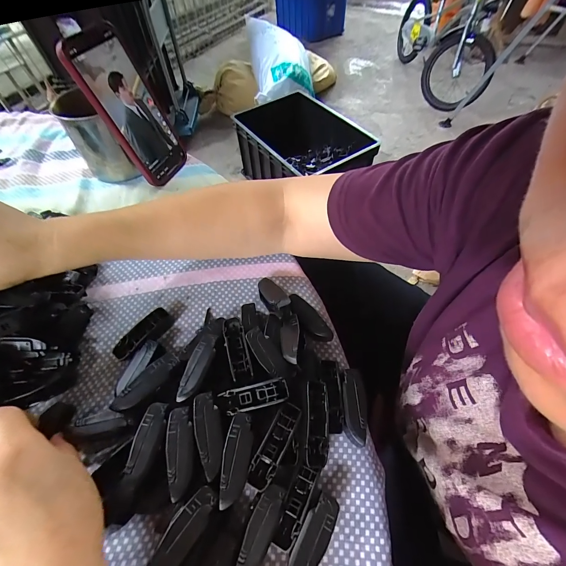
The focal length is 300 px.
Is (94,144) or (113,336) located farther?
(94,144)

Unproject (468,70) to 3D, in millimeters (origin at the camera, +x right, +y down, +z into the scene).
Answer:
(1254, -1436, 2020)

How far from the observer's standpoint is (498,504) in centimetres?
17.9

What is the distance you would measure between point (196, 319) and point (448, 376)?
0.231 meters

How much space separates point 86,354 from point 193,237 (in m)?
0.145

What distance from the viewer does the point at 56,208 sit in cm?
37.9

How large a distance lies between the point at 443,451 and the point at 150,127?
1.558 ft

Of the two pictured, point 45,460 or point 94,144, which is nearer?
point 45,460

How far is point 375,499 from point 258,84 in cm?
253.1

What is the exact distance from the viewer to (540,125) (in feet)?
0.602

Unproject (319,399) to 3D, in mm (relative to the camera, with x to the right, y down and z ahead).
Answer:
(26, 86, 220)

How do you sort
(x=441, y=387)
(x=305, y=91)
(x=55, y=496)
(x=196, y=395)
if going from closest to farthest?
1. (x=55, y=496)
2. (x=196, y=395)
3. (x=441, y=387)
4. (x=305, y=91)

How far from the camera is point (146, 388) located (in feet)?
0.733

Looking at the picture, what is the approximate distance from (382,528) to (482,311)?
0.542ft

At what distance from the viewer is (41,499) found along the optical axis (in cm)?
16.2

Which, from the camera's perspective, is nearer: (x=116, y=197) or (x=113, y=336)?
(x=113, y=336)

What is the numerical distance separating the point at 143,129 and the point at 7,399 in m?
0.318

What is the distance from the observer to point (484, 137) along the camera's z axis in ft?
0.656

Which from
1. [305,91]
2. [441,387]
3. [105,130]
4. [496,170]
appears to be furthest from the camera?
[305,91]

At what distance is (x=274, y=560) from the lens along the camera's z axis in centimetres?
19.3

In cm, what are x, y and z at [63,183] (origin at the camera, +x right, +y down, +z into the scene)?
(-30.4, -13.8, 41.6)

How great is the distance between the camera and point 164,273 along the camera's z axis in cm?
32.3

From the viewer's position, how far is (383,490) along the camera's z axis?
0.216 meters
